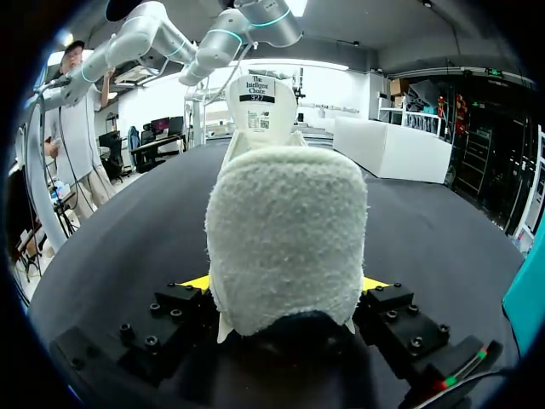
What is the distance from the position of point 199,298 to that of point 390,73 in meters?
5.68

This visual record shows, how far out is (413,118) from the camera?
258.4cm

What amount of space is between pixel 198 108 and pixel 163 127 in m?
3.46

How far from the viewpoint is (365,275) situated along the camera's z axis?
0.489ft

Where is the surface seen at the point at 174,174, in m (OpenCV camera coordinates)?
(-0.298, -0.095, 0.407)

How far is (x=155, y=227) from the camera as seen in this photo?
0.20m

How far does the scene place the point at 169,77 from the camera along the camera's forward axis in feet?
10.48

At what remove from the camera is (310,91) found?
146.56 inches

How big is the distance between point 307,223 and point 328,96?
189.74 inches

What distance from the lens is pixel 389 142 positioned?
355 mm

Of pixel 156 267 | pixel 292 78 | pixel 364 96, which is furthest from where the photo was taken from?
pixel 364 96

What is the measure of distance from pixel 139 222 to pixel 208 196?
130 millimetres

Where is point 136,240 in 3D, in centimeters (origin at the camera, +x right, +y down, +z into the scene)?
(-19.6, 4.1, 17.3)

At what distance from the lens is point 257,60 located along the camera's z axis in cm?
329.5

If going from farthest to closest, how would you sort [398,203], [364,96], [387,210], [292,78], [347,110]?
1. [364,96]
2. [347,110]
3. [292,78]
4. [398,203]
5. [387,210]

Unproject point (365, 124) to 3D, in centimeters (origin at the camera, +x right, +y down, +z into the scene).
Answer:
(22.6, -23.9, 42.7)

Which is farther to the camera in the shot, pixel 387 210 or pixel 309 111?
pixel 309 111

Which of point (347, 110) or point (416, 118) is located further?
point (347, 110)

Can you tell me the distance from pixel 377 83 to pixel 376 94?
13.37 inches

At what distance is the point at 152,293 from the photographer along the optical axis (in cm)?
11.5

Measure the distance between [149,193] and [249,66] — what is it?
1.44 meters

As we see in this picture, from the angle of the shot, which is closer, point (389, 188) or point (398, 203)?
point (398, 203)

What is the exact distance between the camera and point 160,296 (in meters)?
0.06
